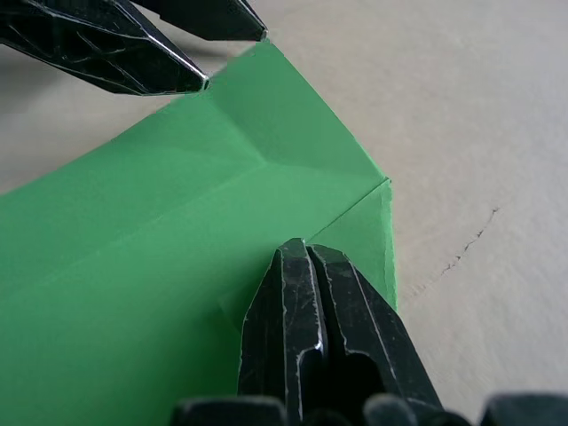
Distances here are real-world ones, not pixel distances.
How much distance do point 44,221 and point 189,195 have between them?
0.049 m

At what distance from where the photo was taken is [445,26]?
0.173 m

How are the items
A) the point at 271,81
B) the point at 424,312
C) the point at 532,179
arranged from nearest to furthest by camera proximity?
the point at 424,312 → the point at 532,179 → the point at 271,81

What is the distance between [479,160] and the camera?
12.4 cm

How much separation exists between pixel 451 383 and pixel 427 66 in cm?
13.2

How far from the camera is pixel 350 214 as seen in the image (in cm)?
11.2

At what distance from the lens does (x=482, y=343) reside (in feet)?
0.299

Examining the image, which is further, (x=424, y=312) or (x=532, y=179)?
(x=532, y=179)

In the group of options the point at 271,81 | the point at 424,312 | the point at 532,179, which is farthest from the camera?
the point at 271,81

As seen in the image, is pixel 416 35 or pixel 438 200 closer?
pixel 438 200

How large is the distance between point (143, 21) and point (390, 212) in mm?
97

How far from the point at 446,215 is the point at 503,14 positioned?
0.133 m

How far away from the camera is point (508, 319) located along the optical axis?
3.69 inches

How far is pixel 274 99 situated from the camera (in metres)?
0.141

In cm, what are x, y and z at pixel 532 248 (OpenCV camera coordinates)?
(7.6, 1.1, 10.5)

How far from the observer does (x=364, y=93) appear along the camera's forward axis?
14.7 centimetres

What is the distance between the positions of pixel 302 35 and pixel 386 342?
0.160 metres

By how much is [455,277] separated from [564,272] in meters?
0.032

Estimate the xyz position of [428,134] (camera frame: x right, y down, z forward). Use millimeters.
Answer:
(56, -30, 132)

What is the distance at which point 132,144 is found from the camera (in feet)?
0.423

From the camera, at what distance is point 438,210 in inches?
4.47

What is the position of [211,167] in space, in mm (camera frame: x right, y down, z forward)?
(-25, -16, 122)

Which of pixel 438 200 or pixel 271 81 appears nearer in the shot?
pixel 438 200
